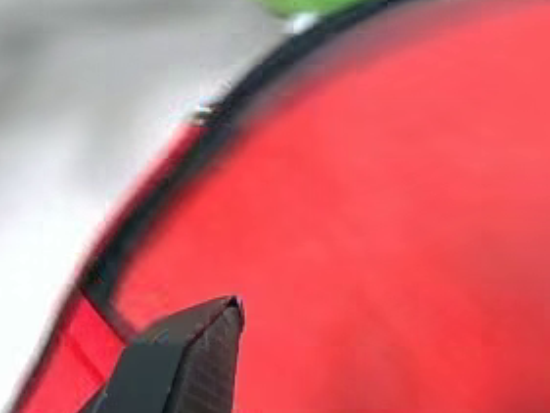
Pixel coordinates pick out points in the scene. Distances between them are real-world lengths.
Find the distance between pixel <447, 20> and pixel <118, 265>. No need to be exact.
12 centimetres or so.

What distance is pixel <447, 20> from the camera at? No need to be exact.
Somewhere near 22 centimetres.

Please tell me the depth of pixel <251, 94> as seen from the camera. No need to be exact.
23 centimetres.

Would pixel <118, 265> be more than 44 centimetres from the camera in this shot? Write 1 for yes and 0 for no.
0

